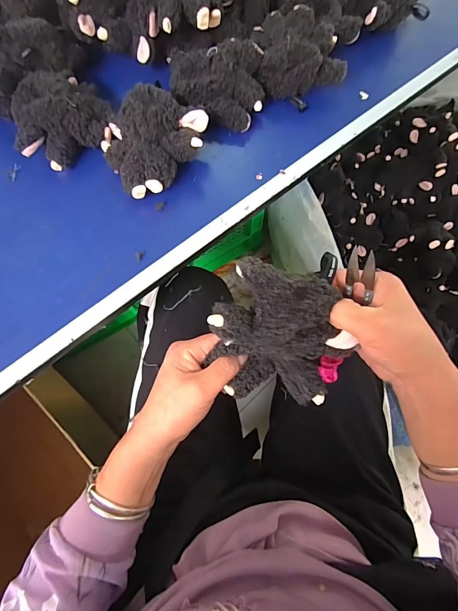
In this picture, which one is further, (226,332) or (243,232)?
(243,232)

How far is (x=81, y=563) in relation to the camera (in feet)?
0.954

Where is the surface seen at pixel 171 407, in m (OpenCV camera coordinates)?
(-0.051, 0.089, 0.303)

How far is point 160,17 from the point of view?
0.414 meters

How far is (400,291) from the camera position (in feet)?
0.939

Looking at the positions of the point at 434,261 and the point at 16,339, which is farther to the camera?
the point at 434,261

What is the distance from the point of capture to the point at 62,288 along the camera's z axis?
0.384m

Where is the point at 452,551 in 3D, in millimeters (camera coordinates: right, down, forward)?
(193, 212, 302)

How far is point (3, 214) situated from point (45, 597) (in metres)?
0.390

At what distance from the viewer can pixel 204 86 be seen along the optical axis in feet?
1.370

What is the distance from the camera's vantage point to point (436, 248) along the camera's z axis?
0.826 m

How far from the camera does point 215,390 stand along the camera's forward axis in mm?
308

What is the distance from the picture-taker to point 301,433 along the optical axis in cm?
44.7

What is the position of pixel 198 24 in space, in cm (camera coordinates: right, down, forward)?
(-3.8, -34.6, 41.9)

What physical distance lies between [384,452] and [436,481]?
0.451 feet

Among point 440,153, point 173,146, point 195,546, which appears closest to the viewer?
point 195,546

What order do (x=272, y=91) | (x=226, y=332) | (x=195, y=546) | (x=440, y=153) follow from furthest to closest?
(x=440, y=153) → (x=272, y=91) → (x=195, y=546) → (x=226, y=332)

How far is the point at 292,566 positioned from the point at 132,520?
149 millimetres

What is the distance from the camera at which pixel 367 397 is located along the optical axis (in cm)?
43.2

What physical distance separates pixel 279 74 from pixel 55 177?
0.312 meters

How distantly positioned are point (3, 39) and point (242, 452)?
2.012 ft

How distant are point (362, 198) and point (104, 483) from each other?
36.00 inches

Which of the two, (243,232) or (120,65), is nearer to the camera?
(120,65)
